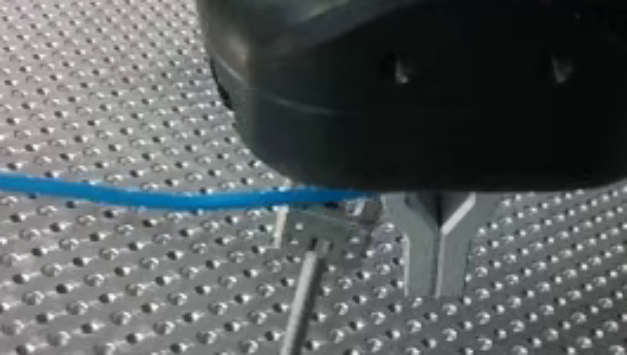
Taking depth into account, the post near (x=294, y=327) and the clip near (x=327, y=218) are 0.06 m apart.
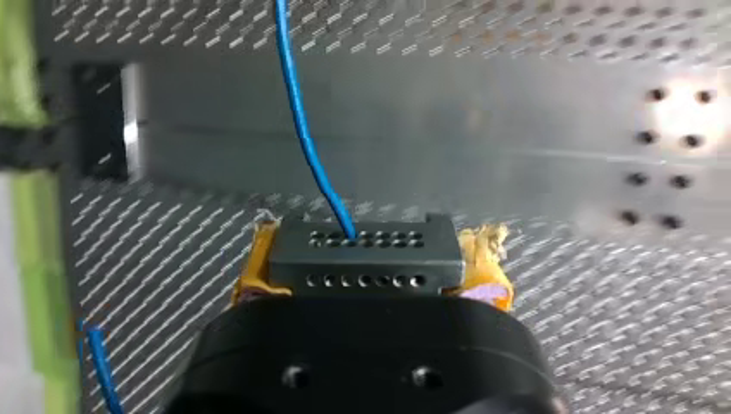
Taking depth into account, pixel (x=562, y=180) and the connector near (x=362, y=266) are 0.33 m apart.
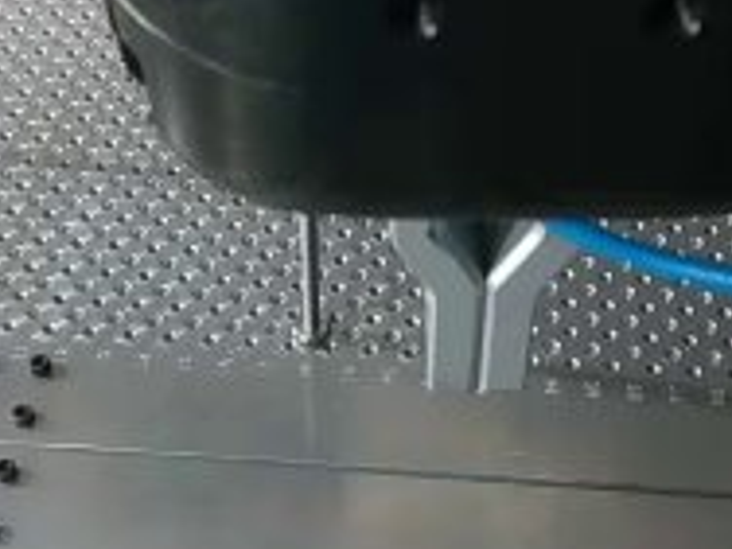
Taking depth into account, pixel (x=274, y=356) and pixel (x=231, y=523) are 0.10 m apart.
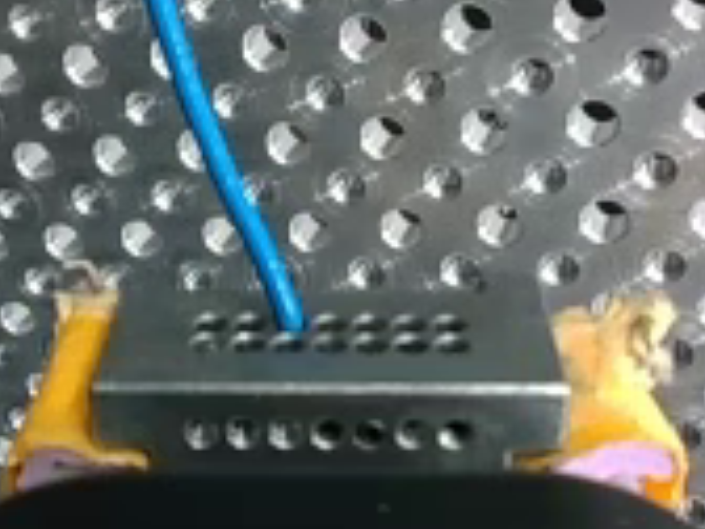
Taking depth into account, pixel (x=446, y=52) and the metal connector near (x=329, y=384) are 0.13 m apart.
